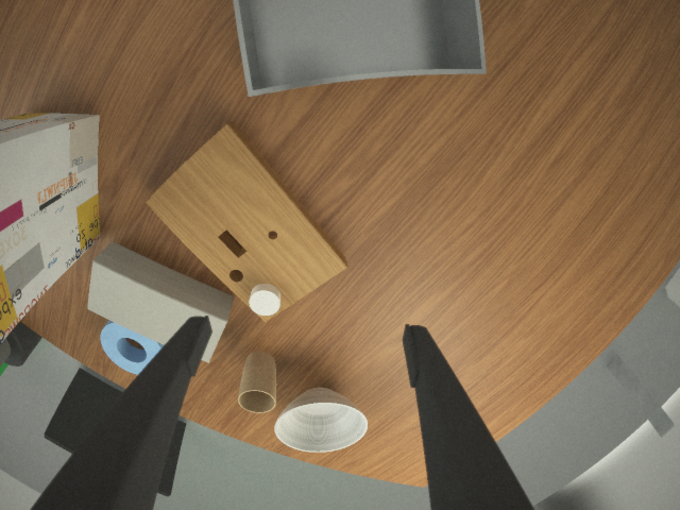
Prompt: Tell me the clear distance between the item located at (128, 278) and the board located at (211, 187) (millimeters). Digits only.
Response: 11

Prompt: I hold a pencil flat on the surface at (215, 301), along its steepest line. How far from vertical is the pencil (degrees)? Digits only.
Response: 0

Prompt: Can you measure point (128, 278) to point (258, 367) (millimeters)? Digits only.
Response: 135

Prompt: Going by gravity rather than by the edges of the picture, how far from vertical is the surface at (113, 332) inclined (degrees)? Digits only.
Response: 90

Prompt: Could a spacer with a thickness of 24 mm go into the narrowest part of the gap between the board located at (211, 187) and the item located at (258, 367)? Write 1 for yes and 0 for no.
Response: 1

